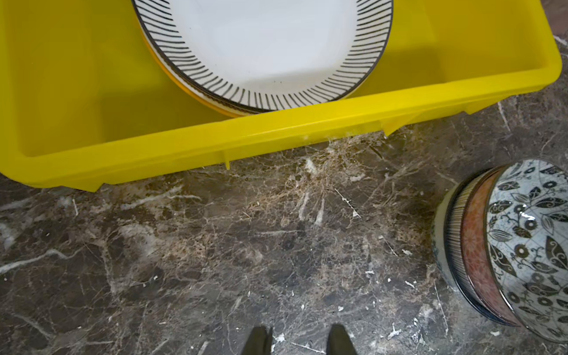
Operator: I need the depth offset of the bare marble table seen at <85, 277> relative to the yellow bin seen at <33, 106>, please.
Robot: 66 mm
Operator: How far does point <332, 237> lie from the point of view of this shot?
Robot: 262 mm
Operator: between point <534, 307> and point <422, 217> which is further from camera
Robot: point <422, 217>
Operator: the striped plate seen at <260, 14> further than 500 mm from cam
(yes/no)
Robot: no
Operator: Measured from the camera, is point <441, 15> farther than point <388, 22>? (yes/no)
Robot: yes
